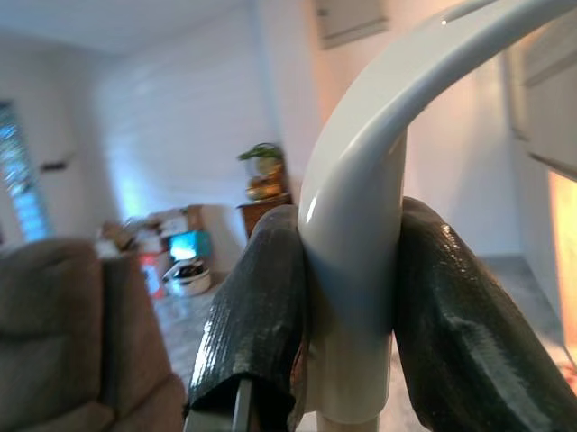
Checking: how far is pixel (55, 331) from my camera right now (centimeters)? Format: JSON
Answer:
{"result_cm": 86.4}
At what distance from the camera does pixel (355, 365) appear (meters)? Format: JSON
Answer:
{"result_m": 0.085}
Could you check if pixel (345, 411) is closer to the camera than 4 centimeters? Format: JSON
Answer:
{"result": false}
